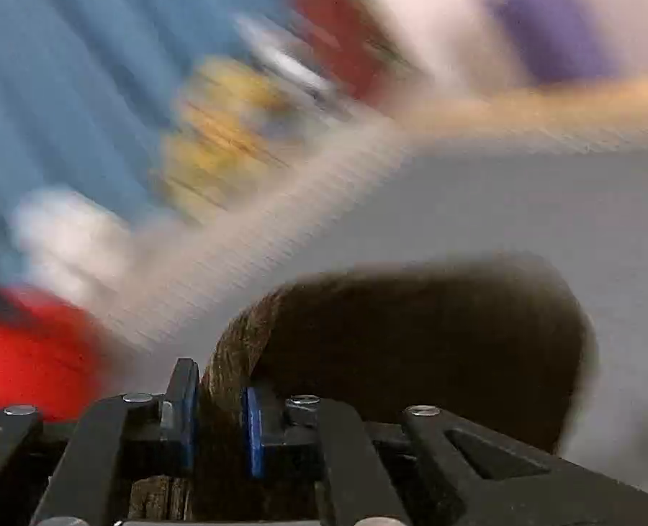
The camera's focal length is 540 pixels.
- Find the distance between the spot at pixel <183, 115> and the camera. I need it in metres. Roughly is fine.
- Approximately 1.91m
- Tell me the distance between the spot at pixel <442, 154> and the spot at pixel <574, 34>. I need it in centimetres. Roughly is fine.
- Approximately 39cm
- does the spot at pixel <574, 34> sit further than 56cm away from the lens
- Yes
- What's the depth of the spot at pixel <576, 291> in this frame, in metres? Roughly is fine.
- Approximately 0.46m
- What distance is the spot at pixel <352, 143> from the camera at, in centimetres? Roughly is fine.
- Approximately 138cm
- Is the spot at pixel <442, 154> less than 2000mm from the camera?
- Yes
